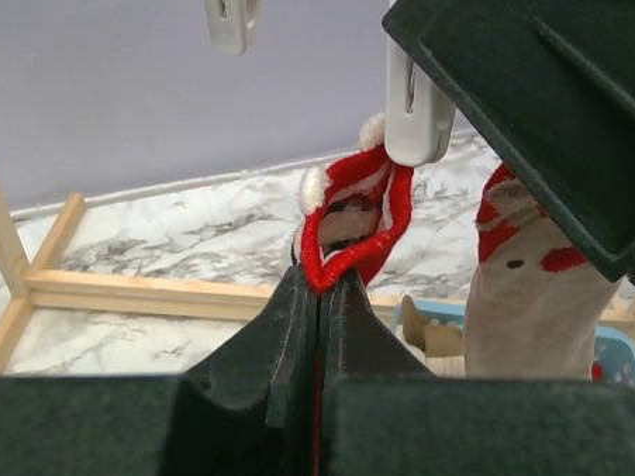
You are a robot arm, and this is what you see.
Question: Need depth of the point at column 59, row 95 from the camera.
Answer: 0.559 meters from the camera.

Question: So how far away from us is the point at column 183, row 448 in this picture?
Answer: It's 0.042 meters away.

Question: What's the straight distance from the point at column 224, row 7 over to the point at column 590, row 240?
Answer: Straight line: 0.134 meters.

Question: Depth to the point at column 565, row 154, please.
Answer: Depth: 0.108 meters.

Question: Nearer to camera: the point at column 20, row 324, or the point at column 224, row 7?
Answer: The point at column 224, row 7, by the look of it.

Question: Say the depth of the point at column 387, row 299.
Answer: Approximately 0.529 meters.

